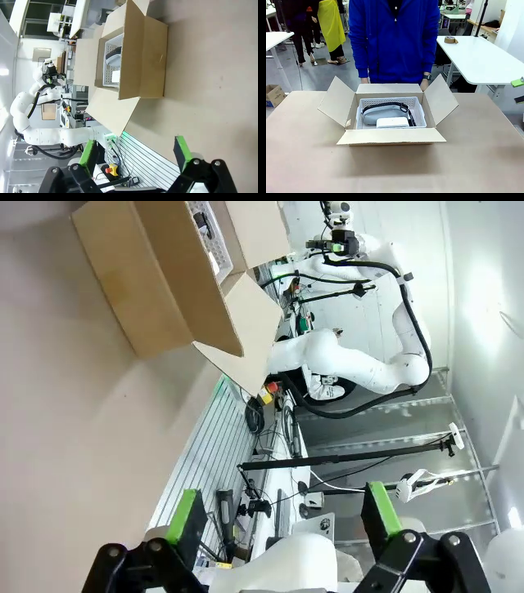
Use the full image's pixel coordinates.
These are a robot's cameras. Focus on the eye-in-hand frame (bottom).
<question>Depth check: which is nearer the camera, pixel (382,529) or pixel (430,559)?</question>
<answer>Pixel (430,559)</answer>
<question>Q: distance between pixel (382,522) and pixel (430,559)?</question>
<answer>About 1.1 inches</answer>
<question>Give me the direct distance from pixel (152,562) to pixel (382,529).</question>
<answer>About 3.6 inches</answer>
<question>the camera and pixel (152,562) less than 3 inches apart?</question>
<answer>Nope</answer>
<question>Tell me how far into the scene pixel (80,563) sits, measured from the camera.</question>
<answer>About 12.0 inches</answer>
